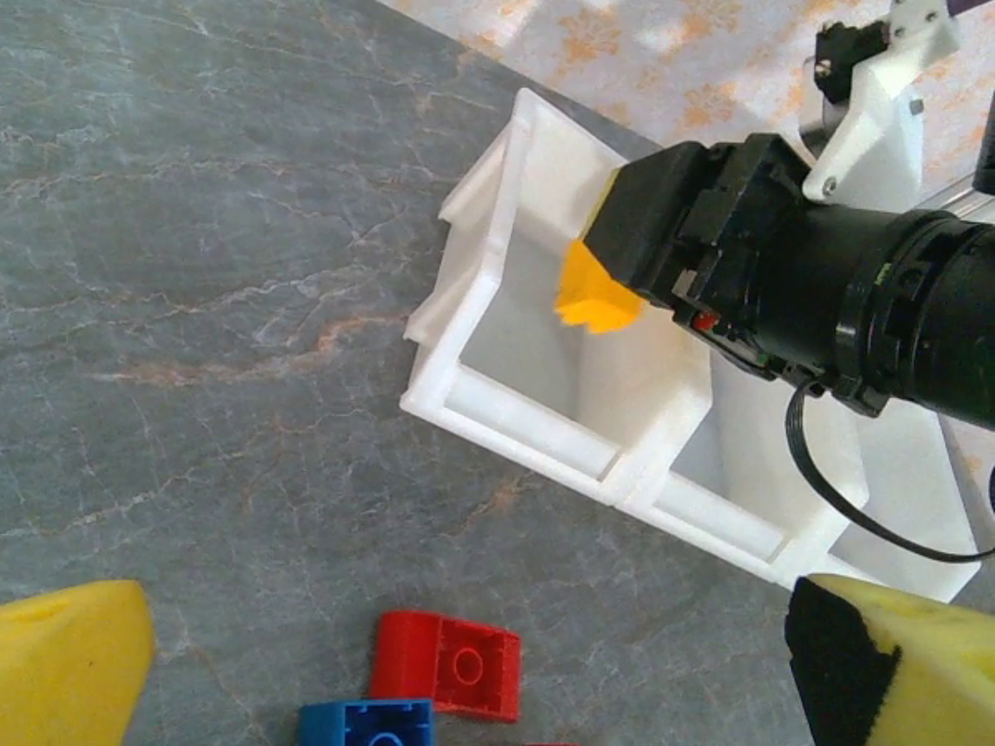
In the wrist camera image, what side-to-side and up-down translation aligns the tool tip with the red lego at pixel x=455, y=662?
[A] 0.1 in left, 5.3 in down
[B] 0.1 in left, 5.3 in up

[A] 0.1 in left, 5.3 in down

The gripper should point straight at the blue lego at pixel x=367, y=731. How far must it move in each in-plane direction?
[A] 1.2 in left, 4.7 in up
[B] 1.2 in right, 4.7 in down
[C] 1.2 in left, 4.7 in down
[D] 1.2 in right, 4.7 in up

[C] 1.2 in left, 4.7 in down

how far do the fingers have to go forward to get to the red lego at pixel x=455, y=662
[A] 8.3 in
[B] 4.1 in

[B] 4.1 in

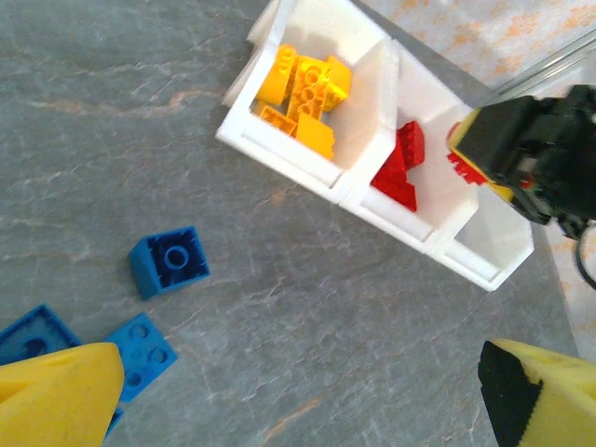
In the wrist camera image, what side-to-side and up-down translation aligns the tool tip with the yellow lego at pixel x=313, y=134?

0.5 in right, 0.1 in up

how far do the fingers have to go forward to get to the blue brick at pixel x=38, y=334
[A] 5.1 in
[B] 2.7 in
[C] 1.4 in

[B] 2.7 in

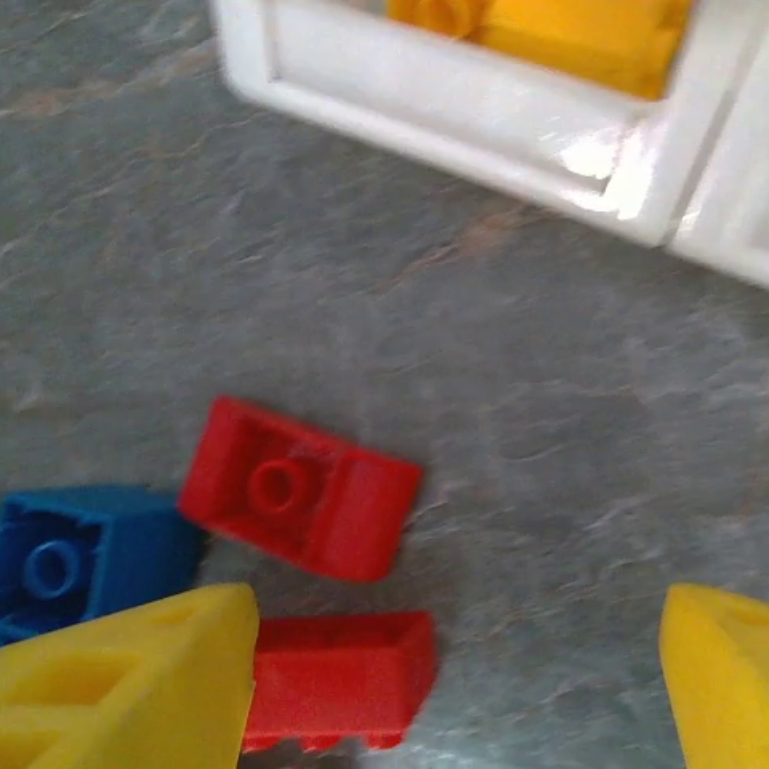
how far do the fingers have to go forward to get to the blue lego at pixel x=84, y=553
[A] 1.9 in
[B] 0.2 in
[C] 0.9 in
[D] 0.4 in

[A] 1.9 in

